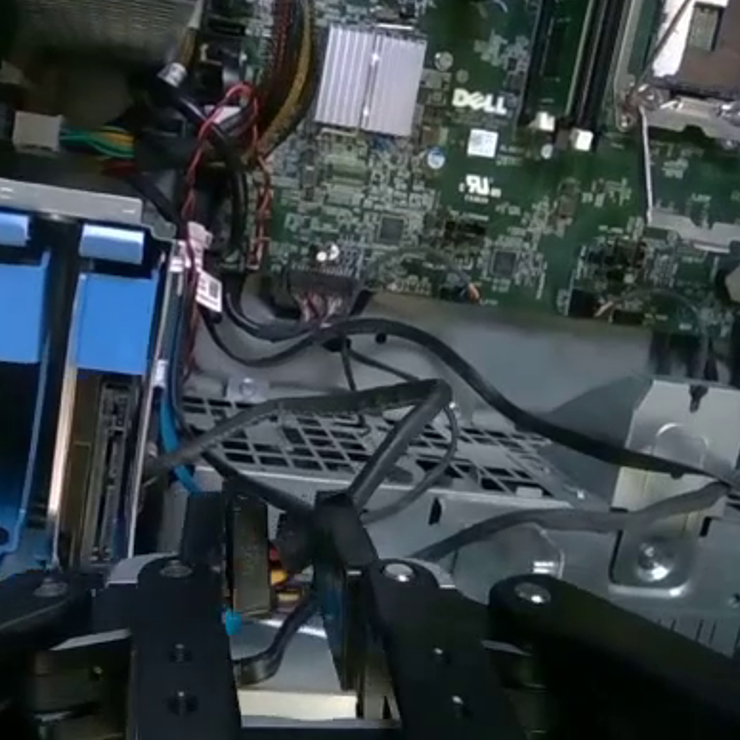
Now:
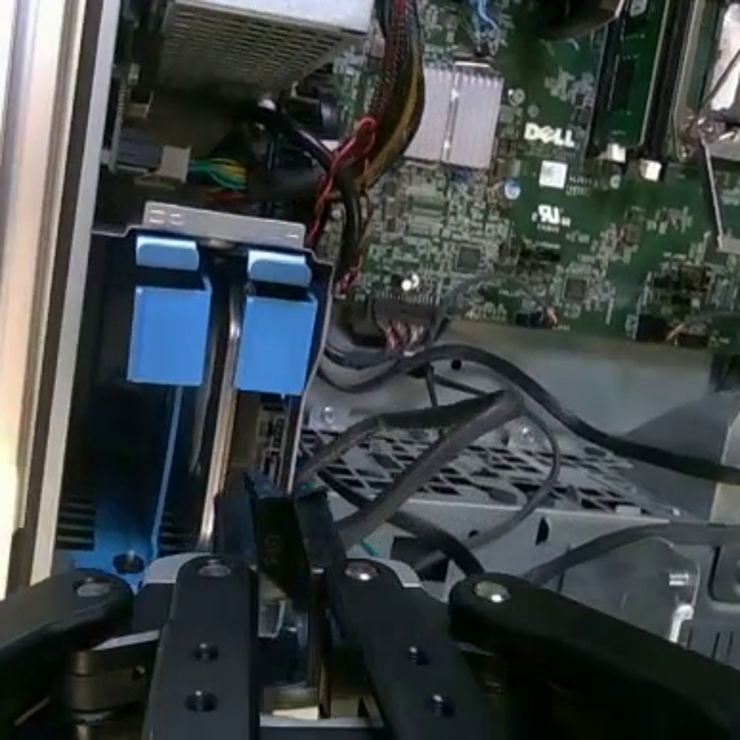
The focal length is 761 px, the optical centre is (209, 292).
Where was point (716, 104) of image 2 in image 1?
[659, 70]
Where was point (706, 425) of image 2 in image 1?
[616, 408]
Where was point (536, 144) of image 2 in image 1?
[465, 111]
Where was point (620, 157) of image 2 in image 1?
[549, 126]
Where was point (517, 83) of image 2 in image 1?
[444, 46]
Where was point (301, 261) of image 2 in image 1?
[138, 237]
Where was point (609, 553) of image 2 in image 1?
[490, 536]
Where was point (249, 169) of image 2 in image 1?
[137, 137]
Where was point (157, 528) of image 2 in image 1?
[26, 499]
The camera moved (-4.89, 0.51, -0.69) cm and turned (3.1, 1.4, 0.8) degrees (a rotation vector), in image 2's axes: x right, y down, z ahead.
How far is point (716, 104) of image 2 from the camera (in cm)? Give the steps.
In image 1: (659, 70)
Lens distortion: too large to triangulate
Estimated depth ≈ 37.1 cm
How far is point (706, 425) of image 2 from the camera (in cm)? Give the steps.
In image 1: (616, 408)
Lens distortion: too large to triangulate
Estimated depth ≈ 31.4 cm
